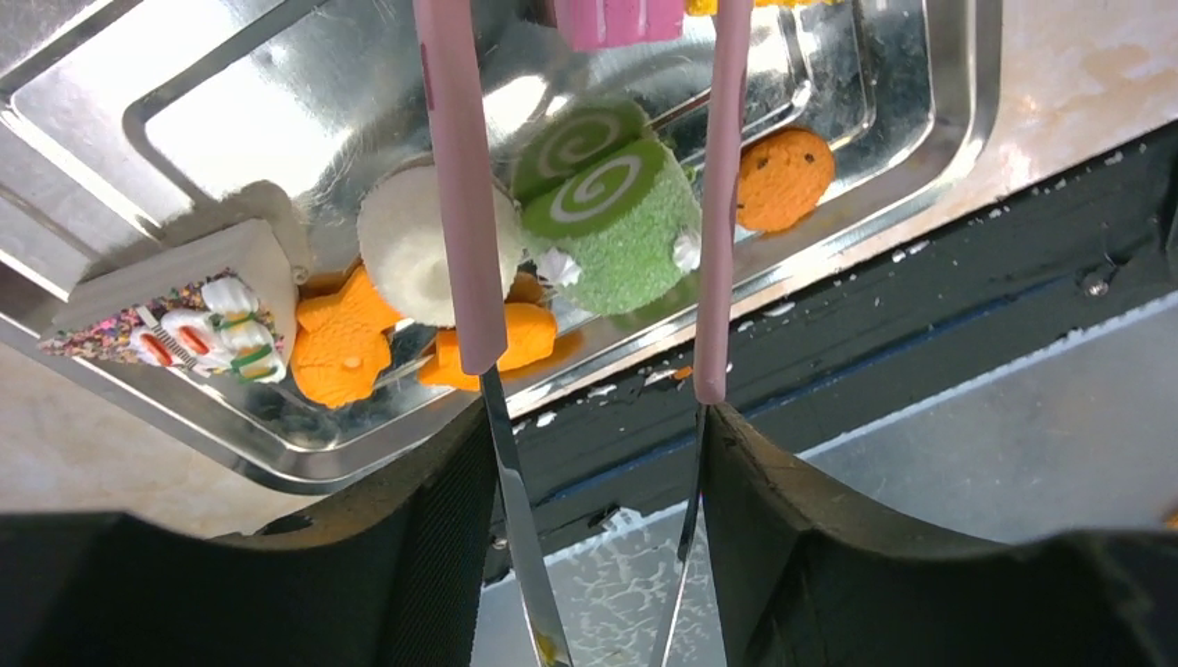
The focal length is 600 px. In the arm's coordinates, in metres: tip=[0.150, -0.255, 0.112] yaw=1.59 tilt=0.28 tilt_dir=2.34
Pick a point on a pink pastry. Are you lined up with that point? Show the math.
Pink pastry: at (607, 27)
Going straight down, the gripper lands at: (562, 286)
Gap right in the picture ≈ 0.017 m
Gap up in the picture ≈ 0.072 m
Picture right, in the arm's axes = (cos(yaw), sin(yaw)) = (cos(1.59), sin(1.59)) = (-0.019, 1.000)
Picture up, in the arm's axes = (-sin(yaw), cos(yaw)) = (-1.000, -0.019)
Move = gap right × picture right + gap up × picture up = 0.017 × (-0.019, 1.000) + 0.072 × (-1.000, -0.019) = (-0.072, 0.016) m
New position = tip + move = (0.150, -0.255) + (-0.072, 0.016) = (0.078, -0.239) m
Length of the move = √((-0.072)² + 0.016²) = 0.074 m
Lined up (within 0.02 m)? 0.074 ≥ 0.02, so no
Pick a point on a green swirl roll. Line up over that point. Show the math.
Green swirl roll: at (611, 225)
Going straight down, the gripper lands at: (562, 286)
Gap right in the picture ≈ 0.015 m
Gap up in the picture ≈ 0.019 m
Picture right, in the arm's axes = (cos(yaw), sin(yaw)) = (cos(1.59), sin(1.59)) = (-0.019, 1.000)
Picture up, in the arm's axes = (-sin(yaw), cos(yaw)) = (-1.000, -0.019)
Move = gap right × picture right + gap up × picture up = 0.015 × (-0.019, 1.000) + 0.019 × (-1.000, -0.019) = (-0.019, 0.015) m
New position = tip + move = (0.150, -0.255) + (-0.019, 0.015) = (0.131, -0.240) m
Length of the move = √((-0.019)² + 0.015²) = 0.024 m
Lined up to begin with (within 0.02 m)? 0.024 ≥ 0.02, so no
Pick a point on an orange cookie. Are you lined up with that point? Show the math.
Orange cookie: at (786, 163)
Going straight down, the gripper lands at: (562, 286)
Gap right in the picture ≈ 0.090 m
Gap up in the picture ≈ 0.018 m
Picture right, in the arm's axes = (cos(yaw), sin(yaw)) = (cos(1.59), sin(1.59)) = (-0.019, 1.000)
Picture up, in the arm's axes = (-sin(yaw), cos(yaw)) = (-1.000, -0.019)
Move = gap right × picture right + gap up × picture up = 0.090 × (-0.019, 1.000) + 0.018 × (-1.000, -0.019) = (-0.020, 0.090) m
New position = tip + move = (0.150, -0.255) + (-0.020, 0.090) = (0.130, -0.165) m
Length of the move = √((-0.020)² + 0.090²) = 0.092 m
Lined up (within 0.02 m)? 0.092 ≥ 0.02, so no
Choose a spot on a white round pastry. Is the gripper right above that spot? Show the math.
White round pastry: at (399, 223)
Going straight down, the gripper lands at: (562, 286)
Gap right in the picture ≈ -0.049 m
Gap up in the picture ≈ 0.015 m
Picture right, in the arm's axes = (cos(yaw), sin(yaw)) = (cos(1.59), sin(1.59)) = (-0.019, 1.000)
Picture up, in the arm's axes = (-sin(yaw), cos(yaw)) = (-1.000, -0.019)
Move = gap right × picture right + gap up × picture up = -0.049 × (-0.019, 1.000) + 0.015 × (-1.000, -0.019) = (-0.014, -0.049) m
New position = tip + move = (0.150, -0.255) + (-0.014, -0.049) = (0.136, -0.304) m
Length of the move = √((-0.014)² + (-0.049)²) = 0.051 m
Lined up (within 0.02 m)? 0.051 ≥ 0.02, so no
